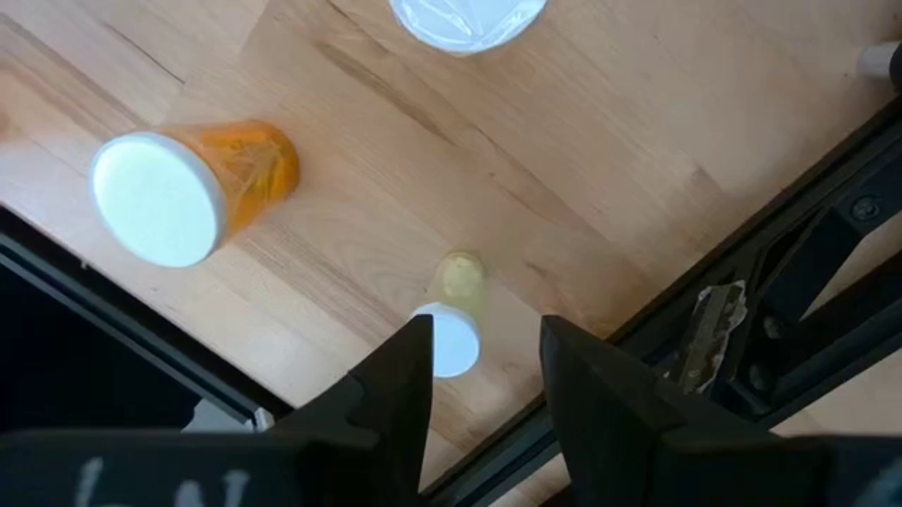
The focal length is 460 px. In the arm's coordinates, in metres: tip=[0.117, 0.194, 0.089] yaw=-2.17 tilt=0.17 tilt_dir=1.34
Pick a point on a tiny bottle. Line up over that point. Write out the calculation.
Tiny bottle: pixel (450, 327)
Spot straight below the gripper: (509, 207)
Gap right in the picture ≈ -0.016 m
Gap up in the picture ≈ -0.022 m
Picture right, in the arm's axes = (cos(yaw), sin(yaw)) = (cos(-2.17), sin(-2.17)) = (-0.564, -0.826)
Picture up, in the arm's axes = (-sin(yaw), cos(yaw)) = (0.826, -0.564)
Move = gap right × picture right + gap up × picture up = -0.016 × (-0.564, -0.826) + (-0.022) × (0.826, -0.564) = (-0.009, 0.026) m
Goal = tip + move = (0.117, 0.194) + (-0.009, 0.026) = (0.108, 0.220) m
Length of the move = √((-0.009)² + 0.026²) = 0.028 m
Already lined up (within 0.02 m)? 0.028 ≥ 0.02, so no
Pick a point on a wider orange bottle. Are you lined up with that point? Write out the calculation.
Wider orange bottle: pixel (185, 190)
Spot straight below the gripper: (509, 207)
Gap right in the picture ≈ -0.098 m
Gap up in the picture ≈ 0.023 m
Picture right, in the arm's axes = (cos(yaw), sin(yaw)) = (cos(-2.17), sin(-2.17)) = (-0.564, -0.826)
Picture up, in the arm's axes = (-sin(yaw), cos(yaw)) = (0.826, -0.564)
Move = gap right × picture right + gap up × picture up = -0.098 × (-0.564, -0.826) + 0.023 × (0.826, -0.564) = (0.074, 0.068) m
Goal = tip + move = (0.117, 0.194) + (0.074, 0.068) = (0.191, 0.262) m
Length of the move = √(0.074² + 0.068²) = 0.100 m
Lined up (within 0.02 m)? 0.100 ≥ 0.02, so no
